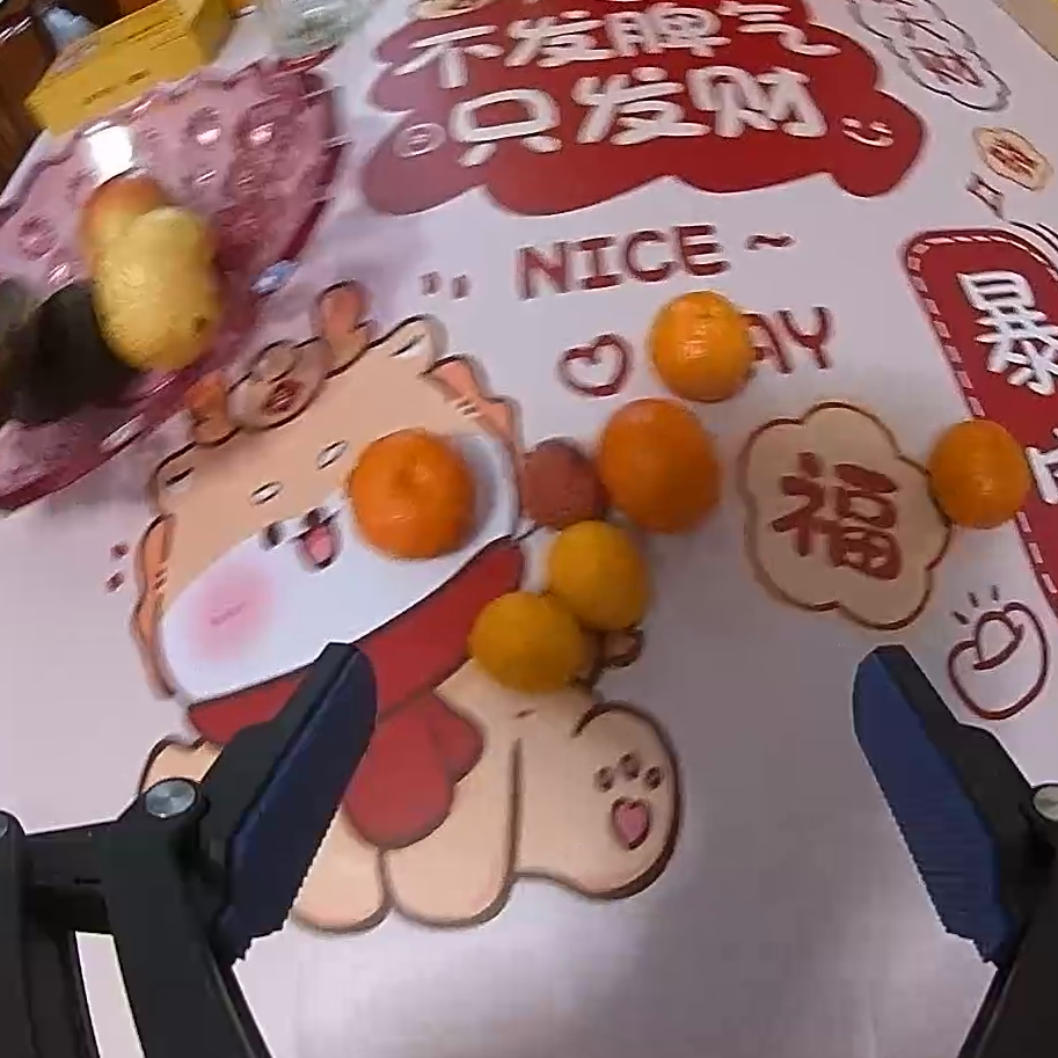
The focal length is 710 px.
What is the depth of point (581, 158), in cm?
34.7
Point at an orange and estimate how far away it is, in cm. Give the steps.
Pixel: (408, 489)
Opposite edges: (393, 432), (430, 558)
Size in pixels = √((430 - 393)² + (558 - 432)²) = 131 px
True size ≈ 4.4 cm
Depth = focal length · true size / size in pixels = 710 · 4.4 / 131 = 23.8 cm
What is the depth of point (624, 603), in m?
0.221
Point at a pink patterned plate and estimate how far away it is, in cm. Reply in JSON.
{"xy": [247, 148], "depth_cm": 32.3}
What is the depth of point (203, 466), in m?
0.276
